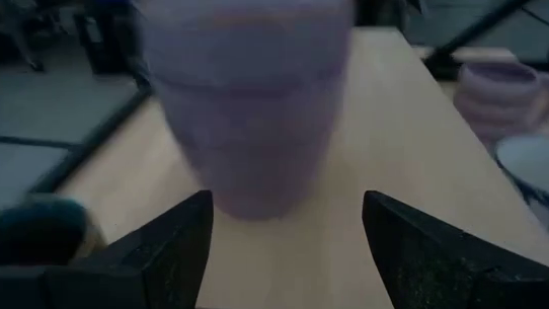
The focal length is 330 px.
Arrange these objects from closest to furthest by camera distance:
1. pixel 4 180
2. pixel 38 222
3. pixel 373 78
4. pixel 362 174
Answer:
1. pixel 362 174
2. pixel 38 222
3. pixel 373 78
4. pixel 4 180

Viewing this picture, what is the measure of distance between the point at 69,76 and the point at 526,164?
11.040 ft

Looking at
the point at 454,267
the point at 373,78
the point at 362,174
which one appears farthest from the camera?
the point at 373,78

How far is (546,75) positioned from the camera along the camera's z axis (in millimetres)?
401

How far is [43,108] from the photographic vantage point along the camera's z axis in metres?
2.38

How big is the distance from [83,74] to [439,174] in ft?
10.95

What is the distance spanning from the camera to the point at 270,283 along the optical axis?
0.460 ft

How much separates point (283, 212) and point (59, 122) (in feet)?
8.38

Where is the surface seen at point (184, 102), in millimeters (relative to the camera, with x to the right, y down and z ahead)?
(-33, -19, 118)

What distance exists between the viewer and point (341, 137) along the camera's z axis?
230mm

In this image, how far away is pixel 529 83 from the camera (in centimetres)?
37.1

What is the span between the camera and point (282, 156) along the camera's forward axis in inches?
5.27

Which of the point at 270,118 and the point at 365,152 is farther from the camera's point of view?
the point at 365,152

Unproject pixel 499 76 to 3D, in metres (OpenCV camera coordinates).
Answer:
(0.280, -0.097, 0.412)

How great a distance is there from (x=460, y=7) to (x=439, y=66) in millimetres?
3714

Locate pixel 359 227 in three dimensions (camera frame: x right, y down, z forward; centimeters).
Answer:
(4.2, 3.6, 16.4)

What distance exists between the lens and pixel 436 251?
0.235 ft

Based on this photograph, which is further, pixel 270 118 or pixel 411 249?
pixel 270 118

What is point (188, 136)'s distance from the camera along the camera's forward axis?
0.426ft

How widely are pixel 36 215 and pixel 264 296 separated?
197 mm

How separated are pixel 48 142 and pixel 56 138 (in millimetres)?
52

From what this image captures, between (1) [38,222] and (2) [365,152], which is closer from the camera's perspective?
(2) [365,152]

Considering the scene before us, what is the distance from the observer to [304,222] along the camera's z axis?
0.17m
